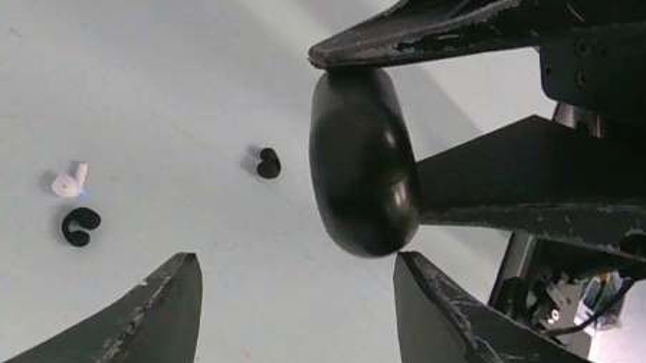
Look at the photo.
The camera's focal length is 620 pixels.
### Would you say the black earbud at 84,216 is less than 19 centimetres from the gripper's fingertips? Write 1 for yes and 0 for no.
0

